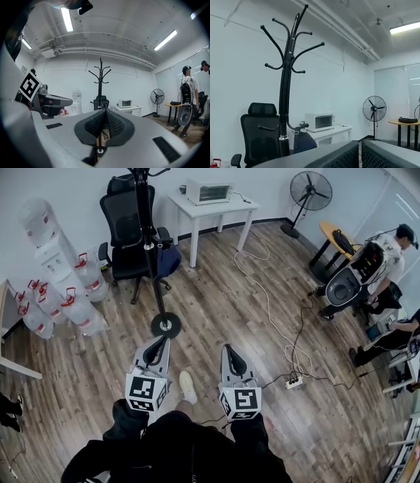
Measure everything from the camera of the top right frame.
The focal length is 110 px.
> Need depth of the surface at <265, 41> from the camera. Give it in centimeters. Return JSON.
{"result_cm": 172.6}
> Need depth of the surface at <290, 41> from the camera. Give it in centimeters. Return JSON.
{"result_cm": 68.6}
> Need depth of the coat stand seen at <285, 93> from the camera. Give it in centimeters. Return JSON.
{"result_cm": 63.6}
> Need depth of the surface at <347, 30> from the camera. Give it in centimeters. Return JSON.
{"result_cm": 222.5}
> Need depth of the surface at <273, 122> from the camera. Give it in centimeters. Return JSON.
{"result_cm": 148.1}
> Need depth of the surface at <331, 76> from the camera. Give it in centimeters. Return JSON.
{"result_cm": 249.6}
